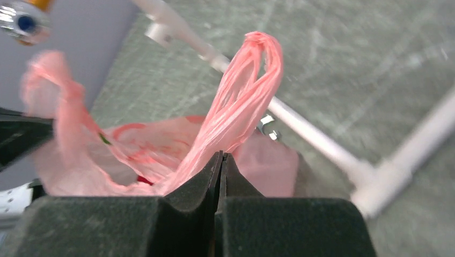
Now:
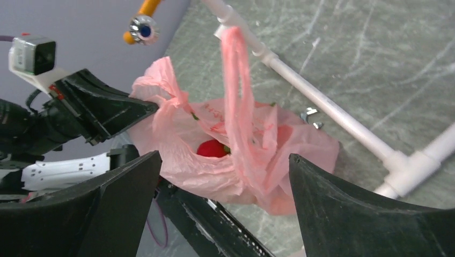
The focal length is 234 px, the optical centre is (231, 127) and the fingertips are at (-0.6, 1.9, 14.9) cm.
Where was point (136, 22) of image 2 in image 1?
[7, 11]
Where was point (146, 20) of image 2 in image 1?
[25, 9]
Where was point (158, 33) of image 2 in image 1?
[48, 27]
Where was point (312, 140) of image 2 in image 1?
[264, 157]
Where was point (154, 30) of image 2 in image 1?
[42, 23]
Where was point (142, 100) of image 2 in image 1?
[43, 118]
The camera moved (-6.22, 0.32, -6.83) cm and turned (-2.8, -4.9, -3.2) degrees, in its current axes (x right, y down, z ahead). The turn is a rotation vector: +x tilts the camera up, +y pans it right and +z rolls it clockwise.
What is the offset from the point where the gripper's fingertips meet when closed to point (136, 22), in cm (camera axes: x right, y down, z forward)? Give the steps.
Match in image 1: (7, 11)
Lens distortion: small
Without the rotation = (7, 11) rotated by (2.8, 4.9, 3.2) degrees = (44, -6)
Parallax in x = 44 - 136 = -92 px
Pixels from centre = 44 - 231 = -187 px
Depth = (focal length · move right - pixels from centre · move ahead) / parallax = (234 · (-6.22) - (-187) · (-6.83)) / (-92) = (-1455.48 - 1277.21) / (-92) = -2732.69 / (-92) = 29.7 cm
Right of the camera ≈ -12.3 cm
Down from the camera ≈ -13.5 cm
From the fingertips = (right, down, depth) - fingertips = (-12.3, -13.5, 29.7) - (-0.6, 1.9, 14.9) = (-11.7, -15.4, 14.8) cm
Is that point where the fingertips would close? no
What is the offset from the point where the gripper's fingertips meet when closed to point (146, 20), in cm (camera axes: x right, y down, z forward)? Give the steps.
Match in image 1: (25, 9)
Lens distortion: small
Without the rotation = (25, 9) rotated by (2.8, 4.9, 3.2) degrees = (60, -8)
Parallax in x = 60 - 146 = -86 px
Pixels from centre = 60 - 231 = -171 px
Depth = (focal length · move right - pixels from centre · move ahead) / parallax = (234 · (-6.22) - (-171) · (-6.83)) / (-86) = (-1455.48 - 1167.93) / (-86) = -2623.41 / (-86) = 30.5 cm
Right of the camera ≈ -11.3 cm
Down from the camera ≈ -14.2 cm
From the fingertips = (right, down, depth) - fingertips = (-11.3, -14.2, 30.5) - (-0.6, 1.9, 14.9) = (-10.7, -16.1, 15.6) cm
Is that point where the fingertips would close? no
